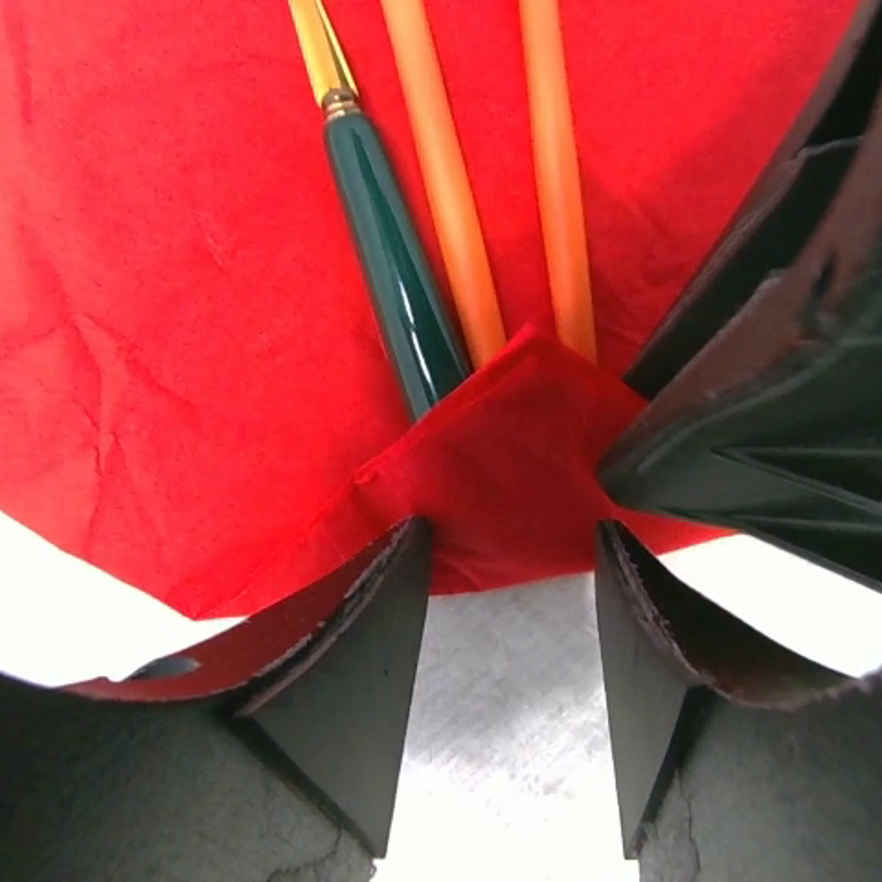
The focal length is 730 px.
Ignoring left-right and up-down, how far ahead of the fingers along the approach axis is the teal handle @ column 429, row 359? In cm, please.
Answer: 1.9cm
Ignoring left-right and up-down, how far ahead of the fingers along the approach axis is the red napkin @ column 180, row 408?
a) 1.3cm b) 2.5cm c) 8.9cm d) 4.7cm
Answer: a
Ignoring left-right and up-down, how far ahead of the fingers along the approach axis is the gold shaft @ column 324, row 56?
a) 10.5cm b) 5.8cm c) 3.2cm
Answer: b
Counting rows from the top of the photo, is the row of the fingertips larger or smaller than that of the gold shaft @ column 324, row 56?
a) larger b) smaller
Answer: a
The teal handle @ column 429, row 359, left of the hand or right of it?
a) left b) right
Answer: a
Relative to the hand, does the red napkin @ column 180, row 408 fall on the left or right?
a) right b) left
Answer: b
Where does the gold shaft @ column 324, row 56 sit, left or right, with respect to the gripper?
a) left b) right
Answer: a
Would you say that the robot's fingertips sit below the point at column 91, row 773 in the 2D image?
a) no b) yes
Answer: a
